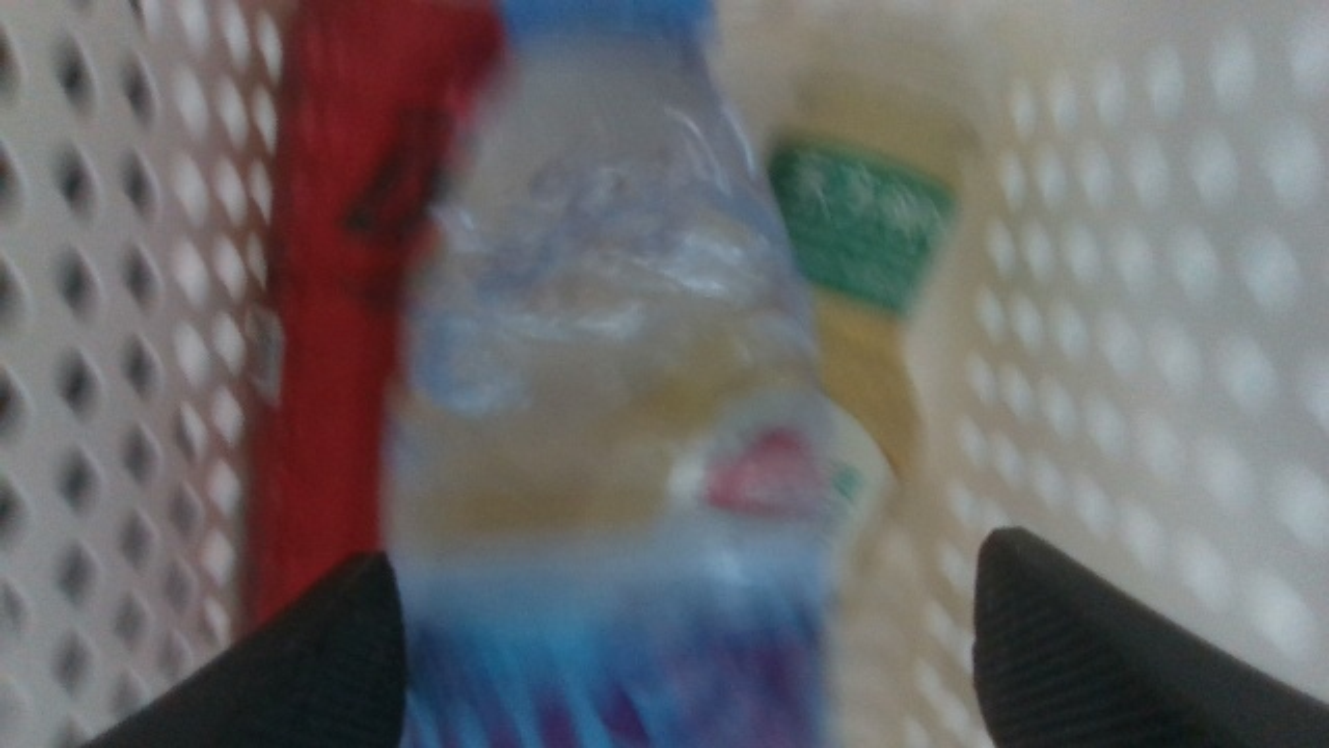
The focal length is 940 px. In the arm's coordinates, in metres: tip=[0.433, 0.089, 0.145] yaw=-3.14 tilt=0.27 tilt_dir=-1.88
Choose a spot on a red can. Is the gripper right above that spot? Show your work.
Red can: at (345, 312)
Spot straight below the gripper: (654, 479)
Gap right in the picture ≈ -0.068 m
Gap up in the picture ≈ 0.036 m
Picture right, in the arm's axes = (cos(yaw), sin(yaw)) = (cos(-3.14), sin(-3.14)) = (-1.000, -0.002)
Picture up, in the arm's axes = (-sin(yaw), cos(yaw)) = (0.002, -1.000)
Move = gap right * picture right + gap up * picture up = -0.068 * (-1.000, -0.002) + 0.036 * (0.002, -1.000) = (0.068, -0.036) m
New position = tip + move = (0.433, 0.089) + (0.068, -0.036) = (0.501, 0.053) m
Distance to move = sqrt(0.068^2 + (-0.036)^2) = 0.077 m
Lined up (within 0.02 m)? 0.077 >= 0.02, so no
